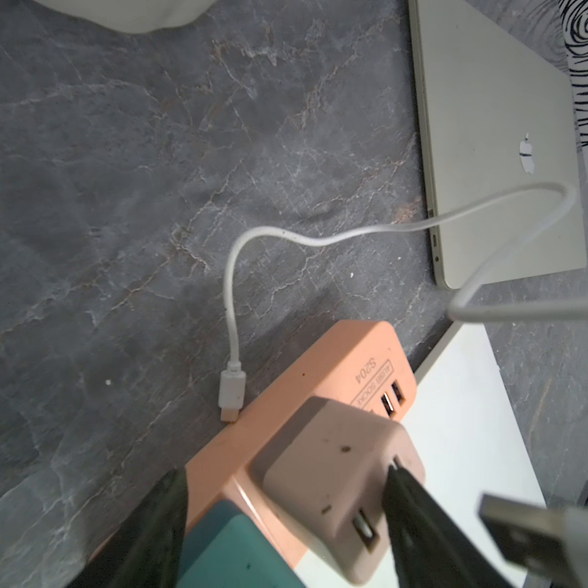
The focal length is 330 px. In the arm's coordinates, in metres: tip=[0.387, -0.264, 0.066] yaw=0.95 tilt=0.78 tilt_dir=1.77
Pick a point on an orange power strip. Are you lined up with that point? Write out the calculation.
Orange power strip: at (346, 355)
Going straight down, the gripper lands at: (207, 428)
Error right in the picture ~ 0.056 m
Error up in the picture ~ 0.029 m
Picture right, in the arm's axes = (cos(yaw), sin(yaw)) = (cos(0.95), sin(0.95)) = (0.582, 0.813)
Picture up, in the arm's axes = (-sin(yaw), cos(yaw)) = (-0.813, 0.582)
Move = error right * picture right + error up * picture up = 0.056 * (0.582, 0.813) + 0.029 * (-0.813, 0.582) = (0.009, 0.062) m
New position = tip + move = (0.387, -0.264) + (0.009, 0.062) = (0.396, -0.202) m
Distance to move = sqrt(0.009**2 + 0.062**2) = 0.063 m
Lined up (within 0.02 m)? 0.063 >= 0.02, so no
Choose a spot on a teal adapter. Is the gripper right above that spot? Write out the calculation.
Teal adapter: at (229, 550)
Going straight down, the gripper lands at: (207, 428)
Error right in the picture ~ -0.012 m (as if seen from straight overhead; perspective puts the point's pixel right of the landing spot)
Error up in the picture ~ -0.019 m
Picture right, in the arm's axes = (cos(yaw), sin(yaw)) = (cos(0.95), sin(0.95)) = (0.582, 0.813)
Picture up, in the arm's axes = (-sin(yaw), cos(yaw)) = (-0.813, 0.582)
Move = error right * picture right + error up * picture up = -0.012 * (0.582, 0.813) + (-0.019) * (-0.813, 0.582) = (0.008, -0.021) m
New position = tip + move = (0.387, -0.264) + (0.008, -0.021) = (0.395, -0.285) m
Distance to move = sqrt(0.008**2 + (-0.021)**2) = 0.022 m
Lined up (within 0.02 m)? 0.022 >= 0.02, so no
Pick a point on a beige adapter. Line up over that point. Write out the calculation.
Beige adapter: at (325, 484)
Going straight down, the gripper lands at: (207, 428)
Error right in the picture ~ 0.011 m
Error up in the picture ~ -0.002 m
Picture right, in the arm's axes = (cos(yaw), sin(yaw)) = (cos(0.95), sin(0.95)) = (0.582, 0.813)
Picture up, in the arm's axes = (-sin(yaw), cos(yaw)) = (-0.813, 0.582)
Move = error right * picture right + error up * picture up = 0.011 * (0.582, 0.813) + (-0.002) * (-0.813, 0.582) = (0.008, 0.008) m
New position = tip + move = (0.387, -0.264) + (0.008, 0.008) = (0.395, -0.256) m
Distance to move = sqrt(0.008**2 + 0.008**2) = 0.011 m
Lined up before the move (within 0.02 m)? 0.011 < 0.02, so yes
